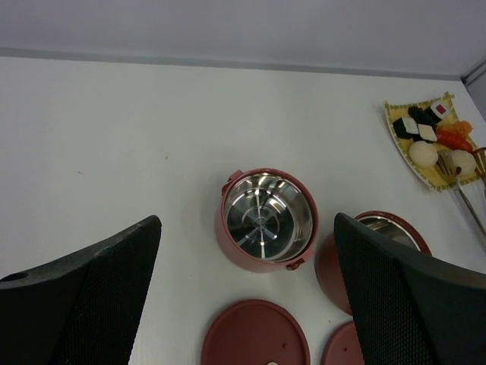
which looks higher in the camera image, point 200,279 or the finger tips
The finger tips.
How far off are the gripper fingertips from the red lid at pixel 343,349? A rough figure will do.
38 cm.
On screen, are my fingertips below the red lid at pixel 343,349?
No.
